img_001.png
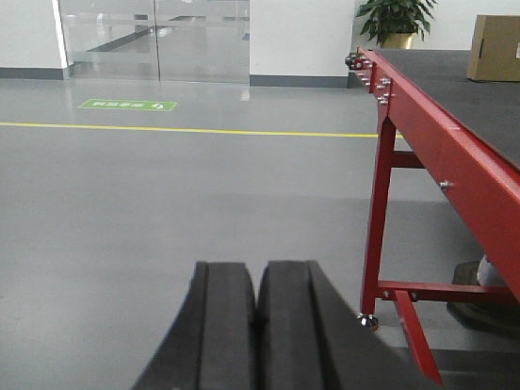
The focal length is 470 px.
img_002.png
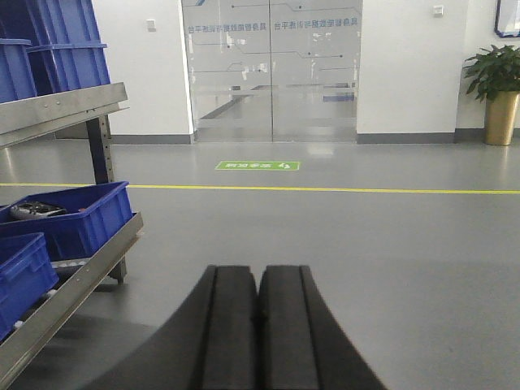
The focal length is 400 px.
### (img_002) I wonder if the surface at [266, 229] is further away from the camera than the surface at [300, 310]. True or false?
true

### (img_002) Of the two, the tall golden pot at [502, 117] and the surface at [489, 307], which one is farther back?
the tall golden pot at [502, 117]

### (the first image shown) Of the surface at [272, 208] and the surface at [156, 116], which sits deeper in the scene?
the surface at [156, 116]

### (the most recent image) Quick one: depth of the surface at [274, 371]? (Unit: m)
0.08m

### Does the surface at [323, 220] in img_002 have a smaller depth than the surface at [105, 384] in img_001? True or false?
false

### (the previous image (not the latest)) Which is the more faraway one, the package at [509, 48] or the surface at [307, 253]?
the surface at [307, 253]

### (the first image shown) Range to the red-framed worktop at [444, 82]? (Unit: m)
1.18m

